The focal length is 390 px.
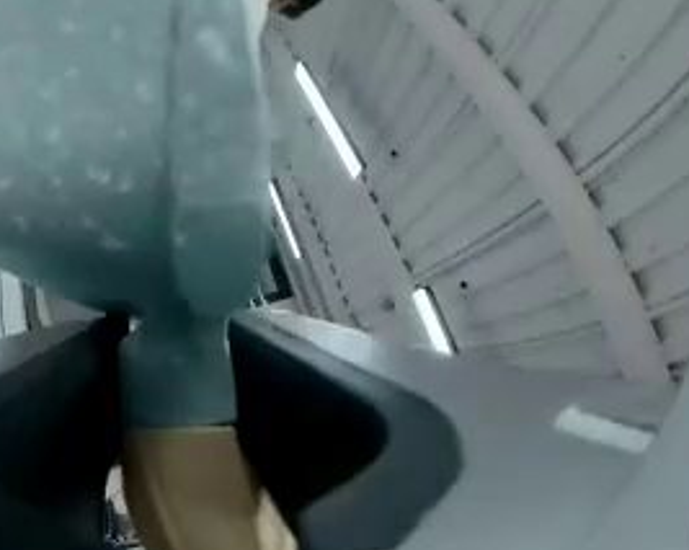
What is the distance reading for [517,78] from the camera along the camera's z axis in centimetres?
204.4

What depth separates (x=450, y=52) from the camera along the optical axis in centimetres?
214.9

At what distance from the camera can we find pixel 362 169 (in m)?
3.279

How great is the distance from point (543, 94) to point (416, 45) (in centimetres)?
103.5

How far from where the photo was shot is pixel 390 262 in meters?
4.295

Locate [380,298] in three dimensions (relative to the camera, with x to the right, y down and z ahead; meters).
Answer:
(0.413, 0.267, 4.881)

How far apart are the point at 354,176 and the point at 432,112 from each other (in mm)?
858

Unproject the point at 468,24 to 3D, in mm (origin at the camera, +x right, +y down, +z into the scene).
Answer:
(840, -1378, 2096)

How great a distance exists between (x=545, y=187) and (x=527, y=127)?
31.8cm

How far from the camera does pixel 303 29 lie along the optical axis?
3.849 meters

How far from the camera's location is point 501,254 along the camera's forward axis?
9.428 feet

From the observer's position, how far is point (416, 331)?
14.256 ft

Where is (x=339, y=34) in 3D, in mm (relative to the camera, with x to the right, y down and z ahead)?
(88, -2199, 3299)

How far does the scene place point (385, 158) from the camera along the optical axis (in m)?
3.602

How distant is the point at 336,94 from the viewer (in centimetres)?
384.1

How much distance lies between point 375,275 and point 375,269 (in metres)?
0.064
